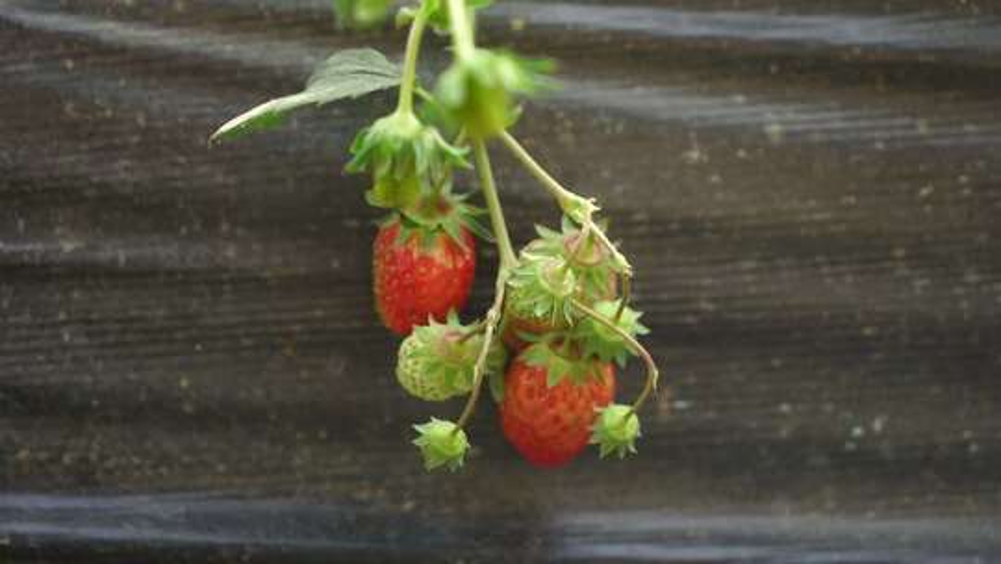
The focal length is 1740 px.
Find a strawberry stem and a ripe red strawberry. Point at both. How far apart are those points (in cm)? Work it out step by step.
Strawberry stem: at (484, 349), depth ≈ 43.2 cm
Ripe red strawberry: at (553, 403), depth ≈ 47.2 cm
Gap in the image plane ≈ 2.4 cm
Depth gap = 47.2 − 43.2 = 4.0 cm
Total distance = √(gap in the image plane² + depth gap²) = √(2.4² + 4.0²) = 4.7 cm
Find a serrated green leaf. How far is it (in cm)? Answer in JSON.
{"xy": [319, 89], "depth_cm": 45.9}
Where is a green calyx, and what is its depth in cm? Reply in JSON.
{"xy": [403, 160], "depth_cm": 42.0}
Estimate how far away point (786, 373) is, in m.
0.525
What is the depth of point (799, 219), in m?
0.515
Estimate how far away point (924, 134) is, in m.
0.510
